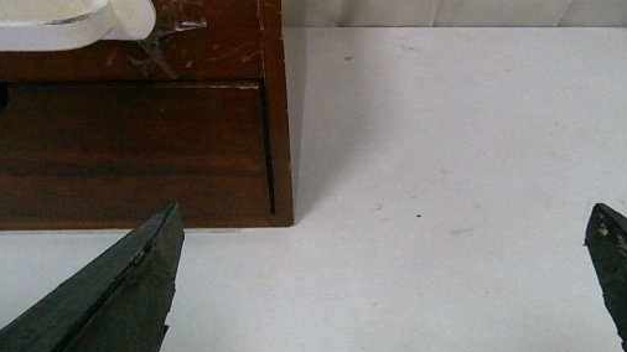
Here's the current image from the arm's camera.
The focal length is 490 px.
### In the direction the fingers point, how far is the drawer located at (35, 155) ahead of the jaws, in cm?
about 16.9cm

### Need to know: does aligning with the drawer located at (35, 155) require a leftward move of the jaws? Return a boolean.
true

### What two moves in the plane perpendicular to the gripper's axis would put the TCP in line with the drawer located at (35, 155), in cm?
19.4cm to the left, then 10.9cm down

